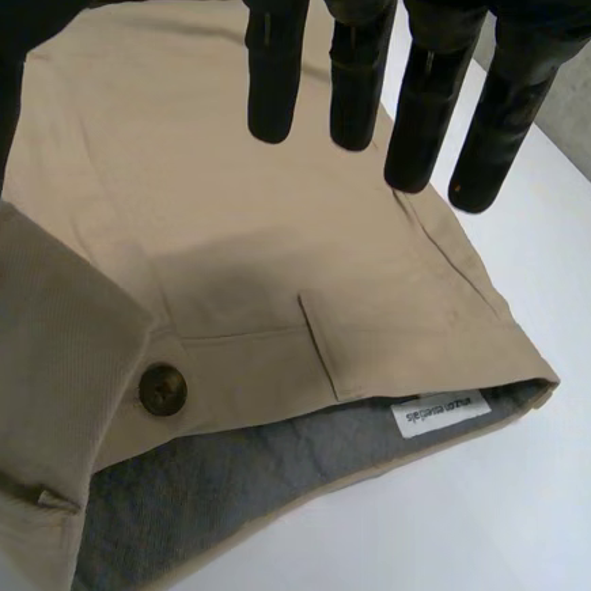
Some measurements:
Input: Sliding the camera sideways to centre the brown button located at (165, 389), which way should it move, left or right?
Output: Left
Input: Were the brown button located at (165, 389) exchanged with an item placed at the very middle of the picture, in which direction, right or left, would the item be carried?
Output: Left
